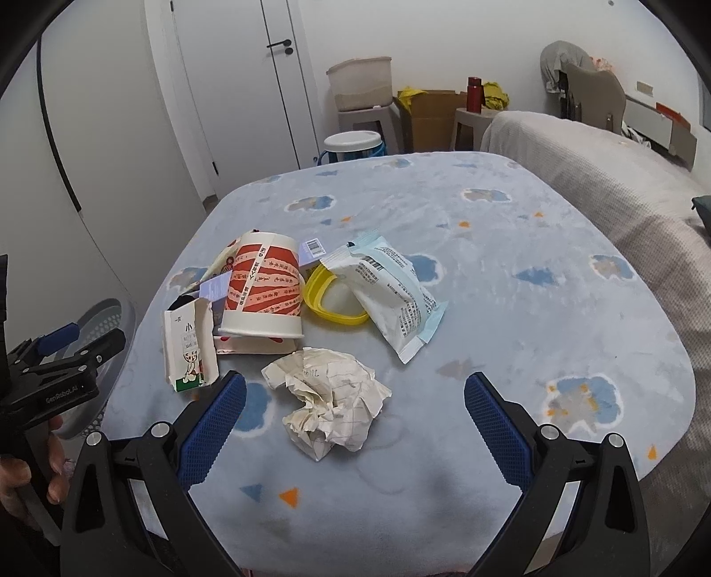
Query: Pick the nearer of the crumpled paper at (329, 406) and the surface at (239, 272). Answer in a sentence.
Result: Depth-wise, of the crumpled paper at (329, 406) and the surface at (239, 272), the nearer is the crumpled paper at (329, 406).
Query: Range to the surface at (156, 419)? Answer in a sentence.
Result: Looking through the camera, the surface at (156, 419) is about 7.5 in away.
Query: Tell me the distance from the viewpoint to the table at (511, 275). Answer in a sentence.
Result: The estimated depth of the table at (511, 275) from the camera is 10.2 in.
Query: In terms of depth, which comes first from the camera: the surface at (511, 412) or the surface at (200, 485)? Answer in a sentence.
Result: In the depth comparison of the surface at (511, 412) and the surface at (200, 485), the closer one is the surface at (511, 412).
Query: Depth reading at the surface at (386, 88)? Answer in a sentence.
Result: In camera coordinates, the surface at (386, 88) has a depth of 44.9 in.
